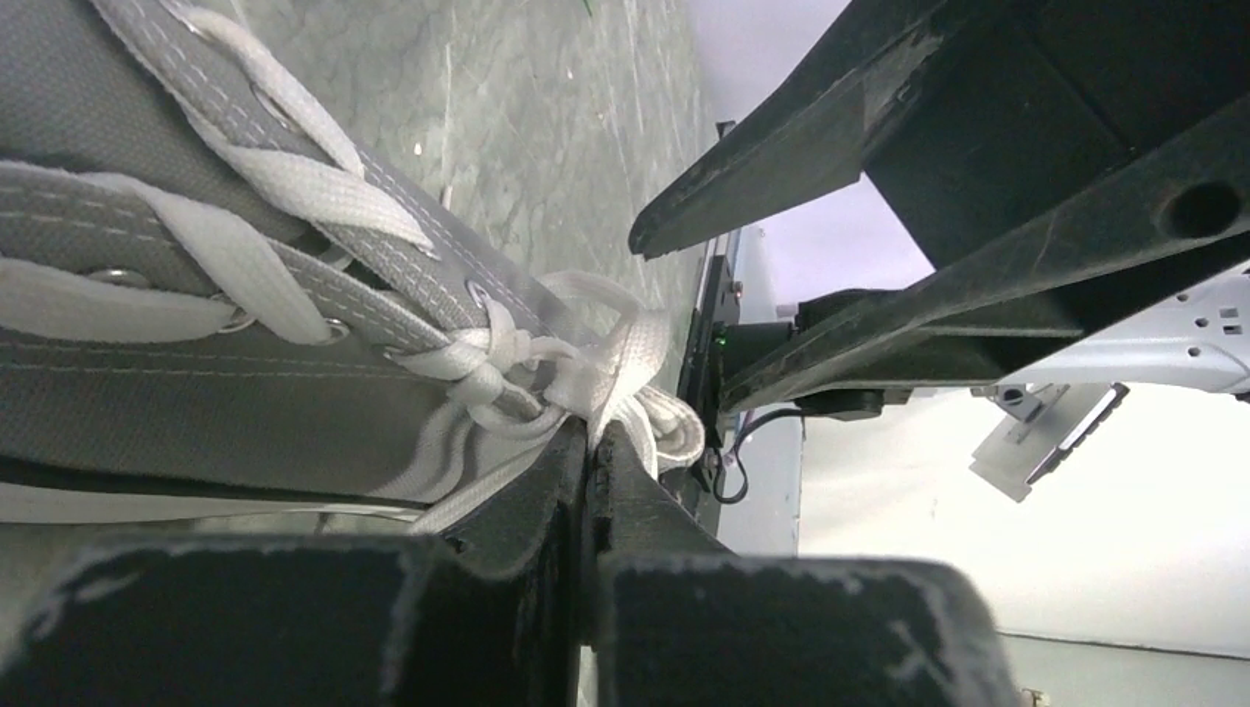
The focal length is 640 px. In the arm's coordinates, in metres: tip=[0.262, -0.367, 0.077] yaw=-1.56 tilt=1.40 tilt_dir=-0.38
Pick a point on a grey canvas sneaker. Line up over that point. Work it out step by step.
Grey canvas sneaker: pixel (283, 349)
Spot straight below the gripper: (462, 438)
Error right in the picture ≈ -0.058 m
Error up in the picture ≈ 0.009 m
Picture right, in the arm's axes = (cos(yaw), sin(yaw)) = (cos(-1.56), sin(-1.56)) = (0.011, -1.000)
Picture up, in the arm's axes = (-sin(yaw), cos(yaw)) = (1.000, 0.011)
Move = error right × picture right + error up × picture up = -0.058 × (0.011, -1.000) + 0.009 × (1.000, 0.011) = (0.008, 0.058) m
Goal = tip + move = (0.262, -0.367) + (0.008, 0.058) = (0.270, -0.309) m
Distance to move = √(0.008² + 0.058²) = 0.059 m
Lined up before the move (within 0.02 m)? 0.059 ≥ 0.02, so no
